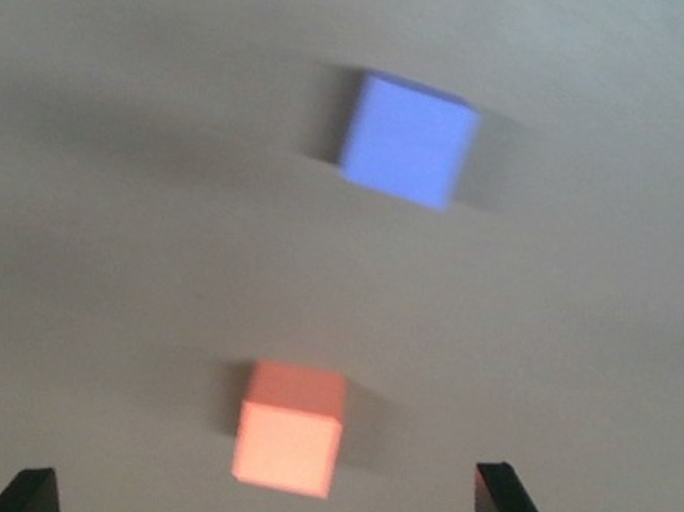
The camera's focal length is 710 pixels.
Prompt: Estimate the camera's range to the blue block.
Response: 395 mm

Prompt: The blue block width?
Response: 65 mm

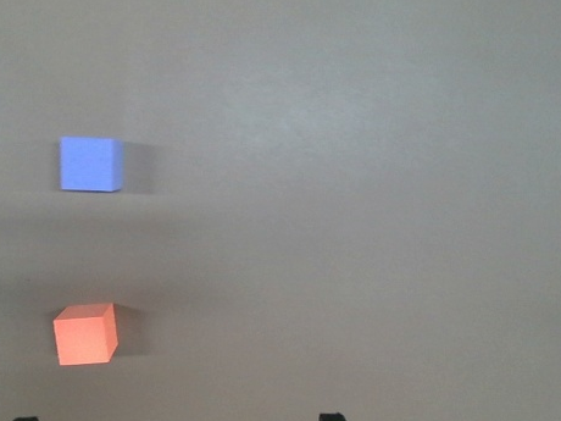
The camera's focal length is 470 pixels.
Prompt: Estimate the camera's range to the blue block.
Response: 543 mm

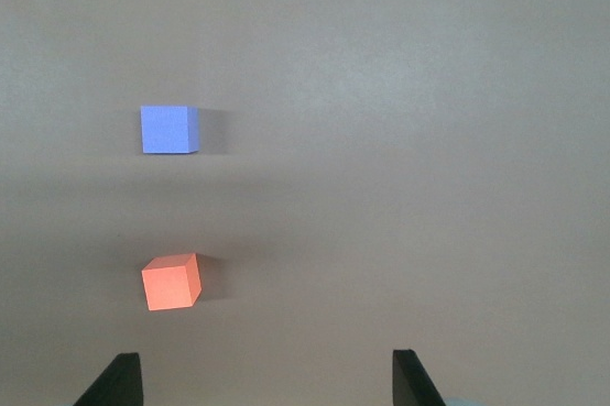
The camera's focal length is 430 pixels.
Prompt: Estimate the camera's range to the blue block.
Response: 548 mm

